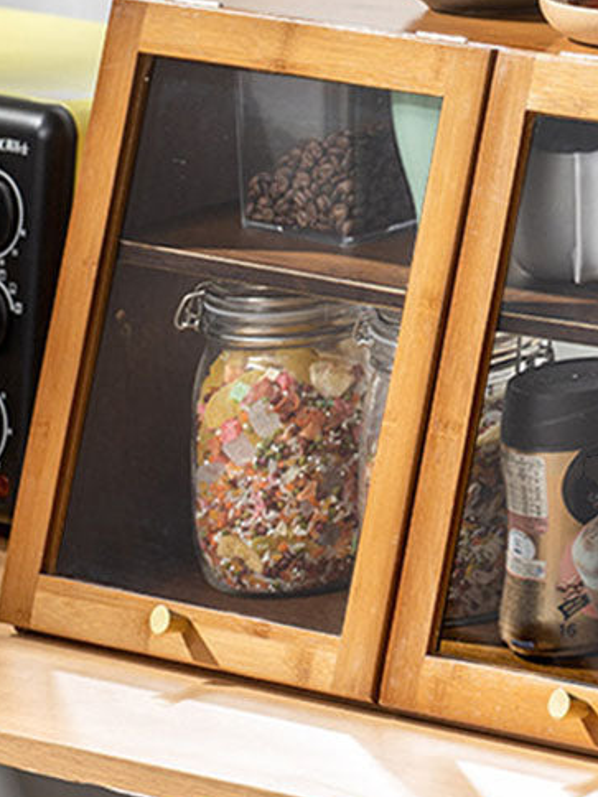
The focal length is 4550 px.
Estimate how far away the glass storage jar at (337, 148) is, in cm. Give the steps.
Edges: (237, 159), (402, 159)
Actual size ≈ 9.4 cm
Size in pixels = 402 − 237 = 165 px
Distance = focal length × actual size ÷ size in pixels = 4550 × 9.4 ÷ 165 = 259.2 cm
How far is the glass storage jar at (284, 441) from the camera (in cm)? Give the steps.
Edges: (274, 292), (262, 597)
Actual size ≈ 17.7 cm
Size in pixels = √((274 − 262)² + (597 − 292)²) = 305 px
Distance = focal length × actual size ÷ size in pixels = 4550 × 17.7 ÷ 305 = 264.0 cm
